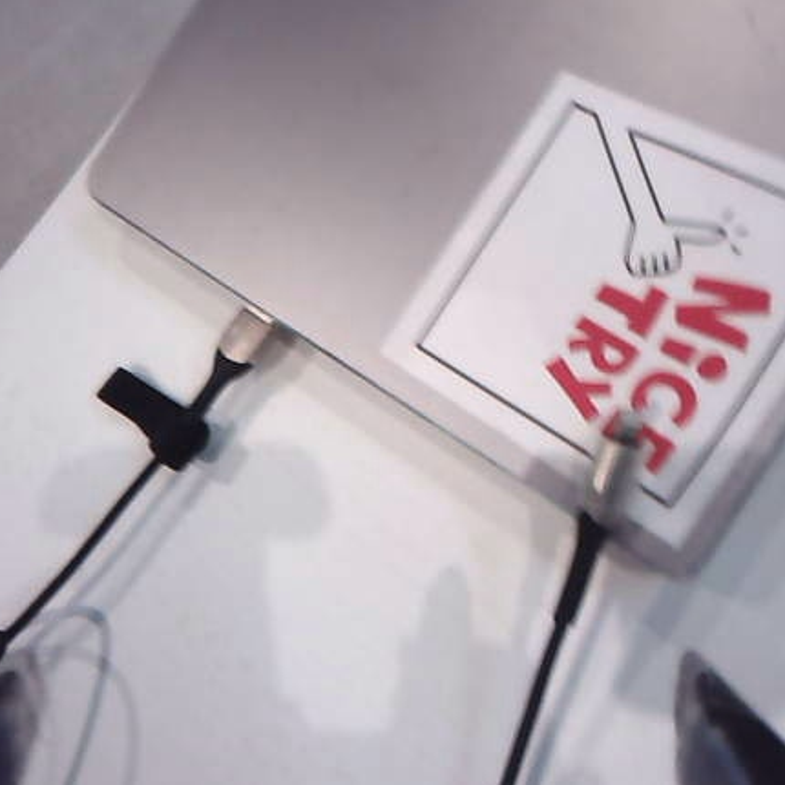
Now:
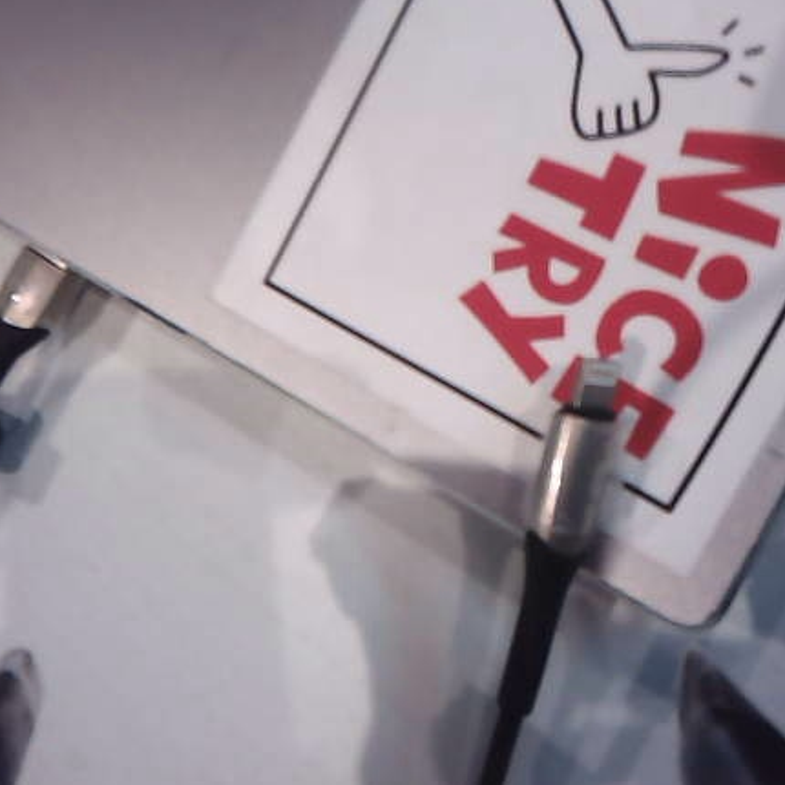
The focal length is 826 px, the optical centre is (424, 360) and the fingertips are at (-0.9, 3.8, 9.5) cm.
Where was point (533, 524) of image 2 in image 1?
[584, 507]
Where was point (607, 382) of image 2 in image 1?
[636, 426]
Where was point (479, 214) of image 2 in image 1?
[560, 314]
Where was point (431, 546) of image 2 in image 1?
[510, 522]
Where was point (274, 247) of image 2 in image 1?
[426, 324]
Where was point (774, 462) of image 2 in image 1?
[737, 484]
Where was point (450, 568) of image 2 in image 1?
[521, 541]
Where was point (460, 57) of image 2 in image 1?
[556, 215]
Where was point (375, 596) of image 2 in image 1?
[468, 551]
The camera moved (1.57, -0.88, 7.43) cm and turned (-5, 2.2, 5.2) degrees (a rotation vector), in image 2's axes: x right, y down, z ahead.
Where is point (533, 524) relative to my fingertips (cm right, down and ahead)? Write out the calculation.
Match in image 1: (584, 507)
Lens distortion: small
With the camera's turn undone = (584, 507) rotated by (5, -2.2, -5.2) degrees = (559, 420)
Parallax in y = 420 − 524 = -104 px
Pixels from centre = 420 − 360 = 60 px
Depth = (focal length × move down − pixels from centre × move ahead) ÷ parallax = (826 × (-0.88) − 60 × 7.43) ÷ (-104) = (-726.88 − 445.8) ÷ (-104) = -1172.68 ÷ (-104) = 11.3 cm
Right of the camera = (x − centre x) × depth ÷ focal length = (533 − 424) × 11.3 ÷ 826 = 1.5 cm
Down from the camera = (y − centre y) × depth ÷ focal length = (524 − 360) × 11.3 ÷ 826 = 2.2 cm
From the fingertips = (right, down, depth) − fingertips = (1.5, 2.2, 11.3) − (-0.9, 3.8, 9.5) = (2.4, -1.6, 1.8) cm
Would closing now pinch that exact spot? no
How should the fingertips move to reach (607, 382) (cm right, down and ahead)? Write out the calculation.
Match in image 1: (636, 426)
Lens distortion: small
With the camera's turn undone = (636, 426) rotated by (5, -2.2, -5.2) degrees = (604, 336)
Parallax in y = 336 − 382 = -46 px
Pixels from centre = 336 − 360 = -24 px
Depth = (focal length × move down − pixels from centre × move ahead) ÷ parallax = (826 × (-0.88) − (-24) × 7.43) ÷ (-46) = (-726.88 − (-178.32)) ÷ (-46) = -548.56 ÷ (-46) = 11.9 cm
Right of the camera = (x − centre x) × depth ÷ focal length = (607 − 424) × 11.9 ÷ 826 = 2.6 cm
Down from the camera = (y − centre y) × depth ÷ focal length = (382 − 360) × 11.9 ÷ 826 = 0.3 cm
From the fingertips = (right, down, depth) − fingertips = (2.6, 0.3, 11.9) − (-0.9, 3.8, 9.5) = (3.5, -3.5, 2.4) cm
Would closing now pinch that exact spot? no
